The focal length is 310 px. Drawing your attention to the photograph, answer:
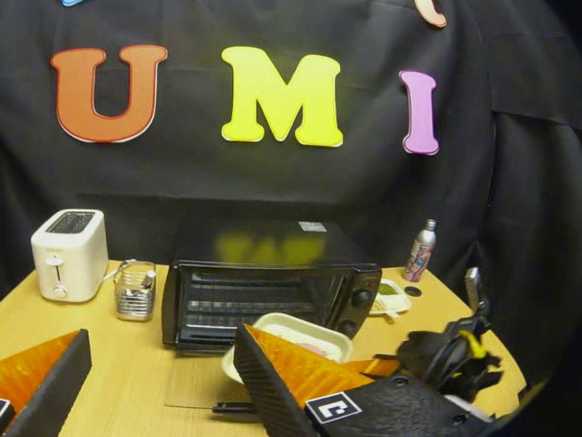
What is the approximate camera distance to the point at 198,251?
0.42 metres

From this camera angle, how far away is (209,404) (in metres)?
0.35

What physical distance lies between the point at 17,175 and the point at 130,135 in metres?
0.34

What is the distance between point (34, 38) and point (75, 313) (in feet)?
2.57

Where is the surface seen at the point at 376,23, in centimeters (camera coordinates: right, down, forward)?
(34.9, -65.9, 77.9)

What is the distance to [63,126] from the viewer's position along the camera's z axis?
563 mm

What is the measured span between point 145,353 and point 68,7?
0.95 m

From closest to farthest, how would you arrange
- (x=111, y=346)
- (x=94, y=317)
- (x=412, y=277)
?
(x=111, y=346) → (x=94, y=317) → (x=412, y=277)

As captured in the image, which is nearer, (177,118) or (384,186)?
(177,118)

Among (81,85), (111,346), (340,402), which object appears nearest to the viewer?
(340,402)

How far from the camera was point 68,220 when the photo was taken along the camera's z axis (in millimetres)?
503

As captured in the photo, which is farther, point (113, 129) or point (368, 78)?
point (368, 78)

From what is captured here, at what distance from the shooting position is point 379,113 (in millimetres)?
835

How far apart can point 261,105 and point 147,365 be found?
2.251ft

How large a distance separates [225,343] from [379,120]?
75.3 centimetres

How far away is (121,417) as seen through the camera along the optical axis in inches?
11.02

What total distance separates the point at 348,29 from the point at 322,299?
2.695 feet

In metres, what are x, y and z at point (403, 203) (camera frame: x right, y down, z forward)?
(0.363, -0.049, 0.936)

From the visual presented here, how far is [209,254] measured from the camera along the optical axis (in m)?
0.42

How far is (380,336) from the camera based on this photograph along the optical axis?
0.56 m

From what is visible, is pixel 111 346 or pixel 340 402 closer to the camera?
pixel 340 402

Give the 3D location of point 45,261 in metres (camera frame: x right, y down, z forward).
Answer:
(-0.415, 0.095, 0.406)

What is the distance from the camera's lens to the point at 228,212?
0.76 metres
